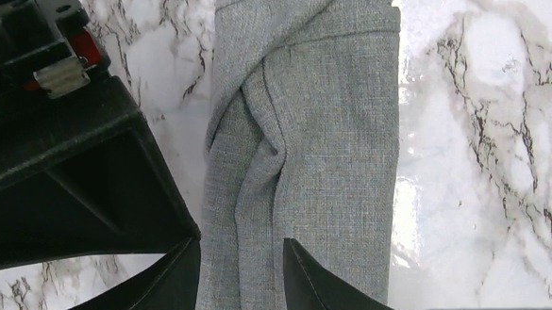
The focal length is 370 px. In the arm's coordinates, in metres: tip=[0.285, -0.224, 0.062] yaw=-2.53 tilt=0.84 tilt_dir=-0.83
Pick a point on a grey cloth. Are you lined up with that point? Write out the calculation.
Grey cloth: at (303, 144)
Spot straight below the gripper: (246, 237)
Gap right in the image ≈ 0.027 m
Gap up in the image ≈ 0.043 m
Image right, in the arm's axes = (cos(yaw), sin(yaw)) = (cos(-2.53), sin(-2.53)) = (-0.819, -0.574)
Image up, in the arm's axes = (-sin(yaw), cos(yaw)) = (0.574, -0.819)
Move = gap right × image right + gap up × image up = 0.027 × (-0.819, -0.574) + 0.043 × (0.574, -0.819) = (0.003, -0.051) m
Goal = tip + move = (0.285, -0.224) + (0.003, -0.051) = (0.288, -0.275) m
Distance to move = √(0.003² + (-0.051)²) = 0.051 m
Lined up (within 0.02 m)? 0.051 ≥ 0.02, so no
